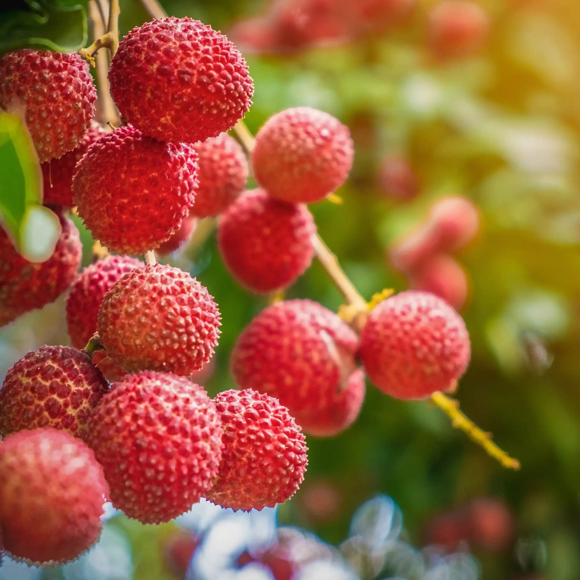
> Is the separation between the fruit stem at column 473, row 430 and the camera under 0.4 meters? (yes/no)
yes
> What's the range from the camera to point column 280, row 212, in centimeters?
That's 30.6 centimeters.
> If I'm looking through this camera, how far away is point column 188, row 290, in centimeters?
It's about 23.1 centimeters away.
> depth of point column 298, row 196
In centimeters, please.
It's roughly 29.4 centimeters from the lens.
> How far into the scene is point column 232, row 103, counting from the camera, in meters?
Approximately 0.236 meters.
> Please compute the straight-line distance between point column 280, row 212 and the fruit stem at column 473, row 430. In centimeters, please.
~7.7 centimeters
